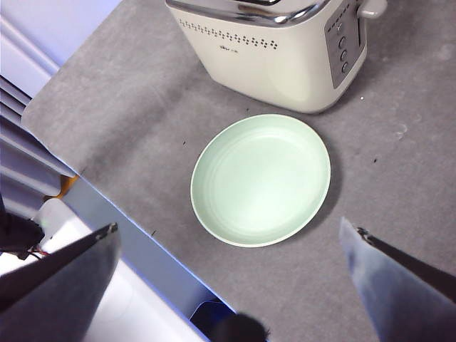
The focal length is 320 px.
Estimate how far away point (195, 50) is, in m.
0.498
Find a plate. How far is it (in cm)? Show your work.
Location: (261, 178)
Edge pixels: (209, 232), (312, 129)
Span in pixels = √((312 - 209)² + (232 - 129)²) = 146 px
Actual span ≈ 19.6 cm
Depth = focal length × actual span / span in pixels = 320 × 19.6 / 146 = 43.0 cm
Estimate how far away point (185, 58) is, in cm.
64.9
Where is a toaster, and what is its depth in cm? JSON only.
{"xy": [285, 49], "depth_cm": 36.1}
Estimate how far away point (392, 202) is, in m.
0.379
